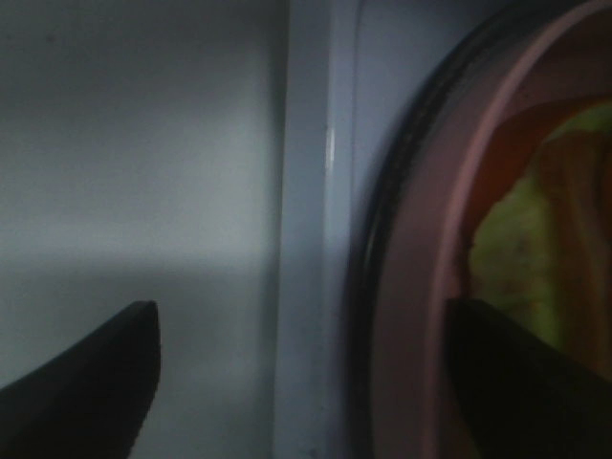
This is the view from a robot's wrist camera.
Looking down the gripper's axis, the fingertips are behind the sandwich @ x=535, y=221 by 17 mm.
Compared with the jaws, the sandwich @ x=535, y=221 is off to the right.
